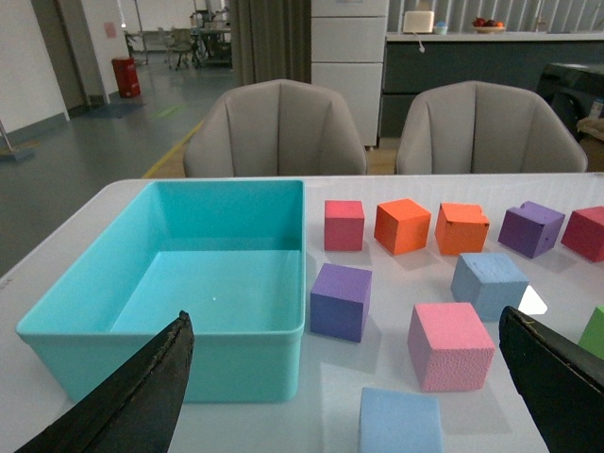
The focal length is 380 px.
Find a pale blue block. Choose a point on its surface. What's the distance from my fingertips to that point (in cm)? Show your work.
Where the fingertips would meet: pixel (334, 311), depth ≈ 10.2 cm
Pale blue block: pixel (399, 422), depth ≈ 27.3 cm
Forward = object depth − fingertip depth = 27.3 − 10.2 = 17.1 cm
Right of the fingertips ≈ 6.3 cm
Down from the fingertips ≈ 11.8 cm
Total distance = √(forward² + right² + down²) = √(17.1² + 6.3² + 11.8²) = 21.7 cm
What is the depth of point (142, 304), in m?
0.479
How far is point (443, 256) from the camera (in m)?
0.572
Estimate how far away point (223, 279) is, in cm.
52.4
